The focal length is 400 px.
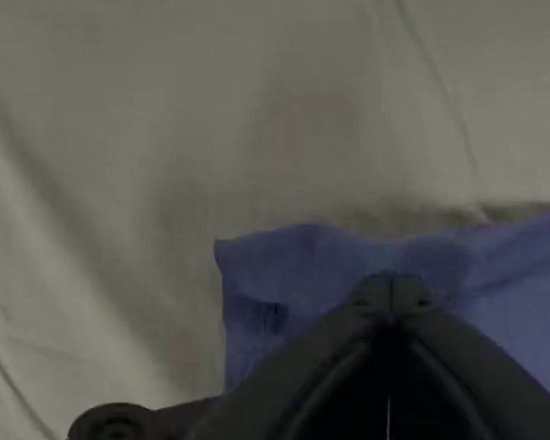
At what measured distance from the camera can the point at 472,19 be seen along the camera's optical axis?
7.11 inches

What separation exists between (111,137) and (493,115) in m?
0.186

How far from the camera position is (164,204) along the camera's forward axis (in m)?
0.171

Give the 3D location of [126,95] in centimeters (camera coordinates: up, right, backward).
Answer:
(5.6, -7.7, -18.6)

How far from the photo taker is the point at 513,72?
0.170m

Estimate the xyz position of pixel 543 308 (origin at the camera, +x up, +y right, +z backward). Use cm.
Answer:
(-4.5, 10.8, -14.1)

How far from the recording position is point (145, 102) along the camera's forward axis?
18.4 centimetres

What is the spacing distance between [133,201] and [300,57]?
0.342ft

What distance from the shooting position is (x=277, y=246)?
0.159 metres

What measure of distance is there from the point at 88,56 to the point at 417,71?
178 mm

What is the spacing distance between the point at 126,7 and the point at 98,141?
0.085 m

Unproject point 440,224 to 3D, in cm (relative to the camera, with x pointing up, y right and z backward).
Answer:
(-0.4, 6.8, -15.6)

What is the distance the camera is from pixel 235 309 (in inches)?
6.22

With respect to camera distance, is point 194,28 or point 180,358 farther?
point 194,28

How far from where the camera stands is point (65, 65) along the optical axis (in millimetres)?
196

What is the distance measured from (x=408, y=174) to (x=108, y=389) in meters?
0.159

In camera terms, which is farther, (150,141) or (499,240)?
(150,141)

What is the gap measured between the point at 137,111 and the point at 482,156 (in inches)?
6.48

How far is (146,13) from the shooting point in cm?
20.0

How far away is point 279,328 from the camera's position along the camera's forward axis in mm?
151

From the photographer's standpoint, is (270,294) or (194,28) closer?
(270,294)
